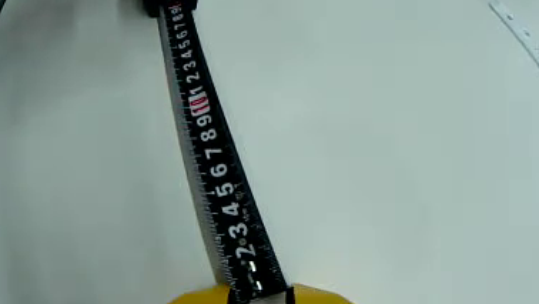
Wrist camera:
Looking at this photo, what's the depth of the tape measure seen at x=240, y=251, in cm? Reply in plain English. Relative to the camera, the tape measure seen at x=240, y=251 sits at a depth of 12.3 centimeters.
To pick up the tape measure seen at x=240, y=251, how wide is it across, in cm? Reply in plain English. The true width of the tape measure seen at x=240, y=251 is 2.8 centimeters.
